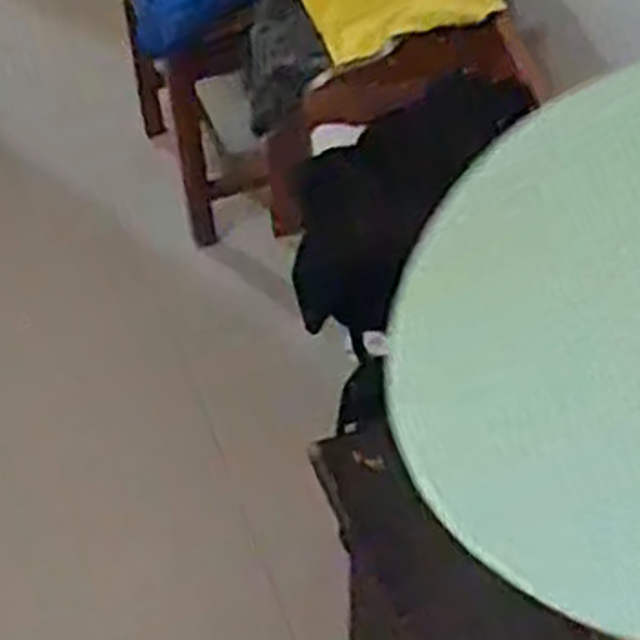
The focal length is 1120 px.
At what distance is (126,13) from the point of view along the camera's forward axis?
1.904m

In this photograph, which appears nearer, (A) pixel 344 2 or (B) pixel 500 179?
(B) pixel 500 179

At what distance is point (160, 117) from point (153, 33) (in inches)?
8.02

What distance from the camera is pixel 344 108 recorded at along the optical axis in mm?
1418

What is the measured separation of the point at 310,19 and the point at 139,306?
0.704 metres

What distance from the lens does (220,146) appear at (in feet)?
6.430

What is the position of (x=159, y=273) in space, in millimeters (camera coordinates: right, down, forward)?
(-293, -85, 2024)

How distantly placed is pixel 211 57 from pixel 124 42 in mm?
218

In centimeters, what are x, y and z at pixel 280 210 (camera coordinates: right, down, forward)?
(-6.5, -18.1, 184.6)

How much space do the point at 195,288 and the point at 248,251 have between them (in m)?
0.131

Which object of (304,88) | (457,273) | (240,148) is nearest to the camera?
(457,273)

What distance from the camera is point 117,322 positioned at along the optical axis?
208.7 centimetres

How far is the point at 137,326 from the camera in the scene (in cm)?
205.0

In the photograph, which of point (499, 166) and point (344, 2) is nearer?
point (499, 166)

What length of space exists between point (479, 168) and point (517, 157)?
0.013m

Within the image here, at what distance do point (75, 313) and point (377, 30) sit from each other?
1014 mm

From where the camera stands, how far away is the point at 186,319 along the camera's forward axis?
2.003 m

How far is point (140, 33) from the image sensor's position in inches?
73.67

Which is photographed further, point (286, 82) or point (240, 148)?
point (240, 148)

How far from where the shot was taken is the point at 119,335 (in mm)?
2077

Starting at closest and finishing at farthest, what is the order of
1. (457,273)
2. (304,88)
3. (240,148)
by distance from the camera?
(457,273) < (304,88) < (240,148)

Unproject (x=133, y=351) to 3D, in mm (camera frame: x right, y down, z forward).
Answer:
(-347, 59, 2069)

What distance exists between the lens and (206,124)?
6.407 ft
